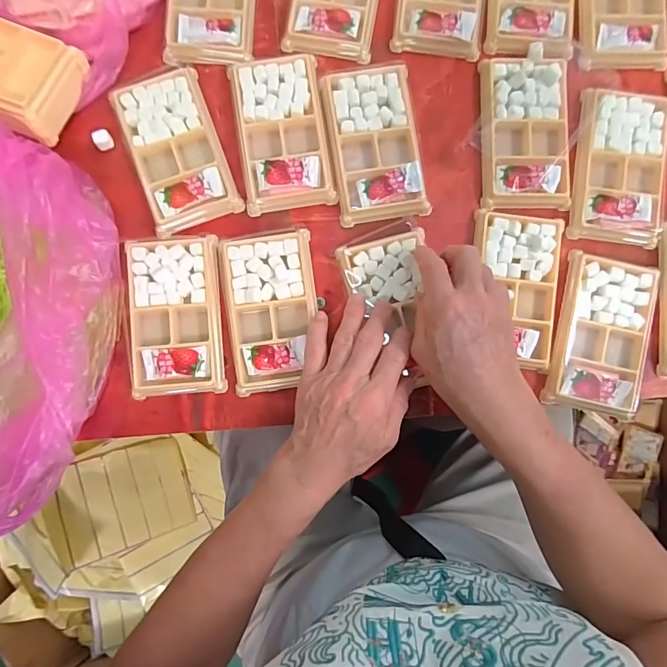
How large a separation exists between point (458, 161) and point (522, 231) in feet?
0.292

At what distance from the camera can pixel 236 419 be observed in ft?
1.252

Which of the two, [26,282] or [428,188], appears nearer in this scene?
[26,282]

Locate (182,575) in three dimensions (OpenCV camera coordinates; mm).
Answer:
(-115, 185, 320)

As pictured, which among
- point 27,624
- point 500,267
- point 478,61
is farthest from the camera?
point 27,624

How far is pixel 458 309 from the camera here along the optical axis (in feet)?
1.000

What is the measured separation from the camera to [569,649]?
0.209 m

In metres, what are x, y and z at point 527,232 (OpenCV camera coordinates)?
(0.173, -0.088, 0.387)

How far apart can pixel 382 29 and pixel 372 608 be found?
1.583 ft

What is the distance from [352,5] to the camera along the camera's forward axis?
431mm

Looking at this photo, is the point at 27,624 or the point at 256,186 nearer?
the point at 256,186

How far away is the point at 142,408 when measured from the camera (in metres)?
0.382

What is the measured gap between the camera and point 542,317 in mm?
382

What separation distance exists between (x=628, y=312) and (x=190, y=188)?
0.397m

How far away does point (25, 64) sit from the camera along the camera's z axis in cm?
39.3

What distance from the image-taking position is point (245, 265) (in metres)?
0.392

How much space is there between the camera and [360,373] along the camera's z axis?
0.326 meters

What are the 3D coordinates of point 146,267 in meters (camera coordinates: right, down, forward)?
(-0.161, -0.055, 0.390)

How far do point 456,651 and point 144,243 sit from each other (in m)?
0.390

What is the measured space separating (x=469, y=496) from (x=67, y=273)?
17.91 inches

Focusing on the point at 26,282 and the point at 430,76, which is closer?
the point at 26,282

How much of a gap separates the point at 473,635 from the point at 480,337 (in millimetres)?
187

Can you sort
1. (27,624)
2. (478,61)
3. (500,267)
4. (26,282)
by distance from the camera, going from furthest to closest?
(27,624)
(478,61)
(500,267)
(26,282)
